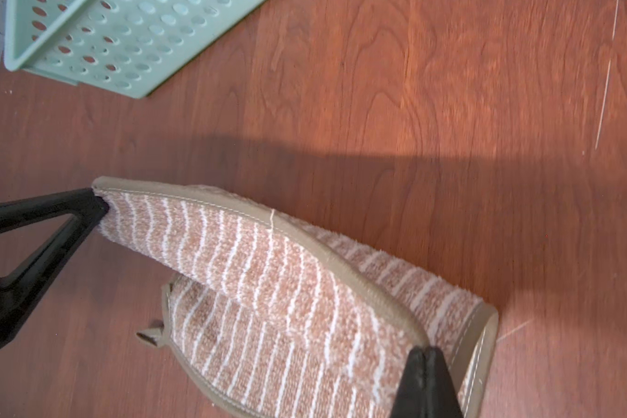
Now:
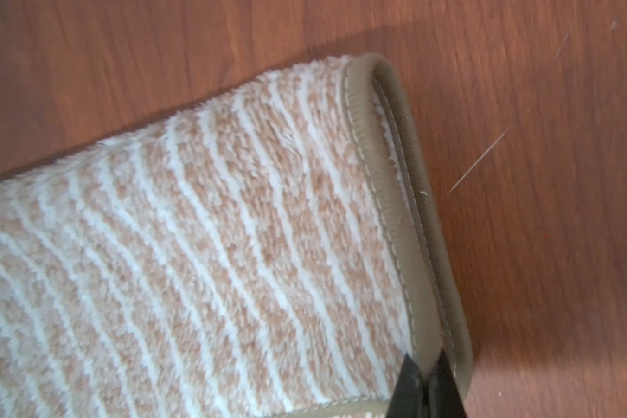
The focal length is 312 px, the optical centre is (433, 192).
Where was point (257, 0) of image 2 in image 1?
[410, 200]
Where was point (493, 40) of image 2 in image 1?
[537, 260]
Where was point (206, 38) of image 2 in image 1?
[378, 211]
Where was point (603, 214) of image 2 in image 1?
[595, 399]
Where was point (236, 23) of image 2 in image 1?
[396, 208]
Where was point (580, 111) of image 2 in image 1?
[586, 321]
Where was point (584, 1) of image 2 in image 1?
[597, 254]
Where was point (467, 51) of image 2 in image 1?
[520, 261]
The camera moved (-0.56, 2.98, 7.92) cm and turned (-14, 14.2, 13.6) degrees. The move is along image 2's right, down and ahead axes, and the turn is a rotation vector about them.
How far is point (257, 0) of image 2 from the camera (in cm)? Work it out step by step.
Same point in image 1: (410, 200)
Lens distortion: small, but non-square pixels can throw off triangulation
Depth ≈ 11.2 cm
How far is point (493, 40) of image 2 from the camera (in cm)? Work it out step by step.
Same point in image 1: (537, 260)
Lens distortion: small, but non-square pixels can throw off triangulation
Depth ≈ 10.5 cm
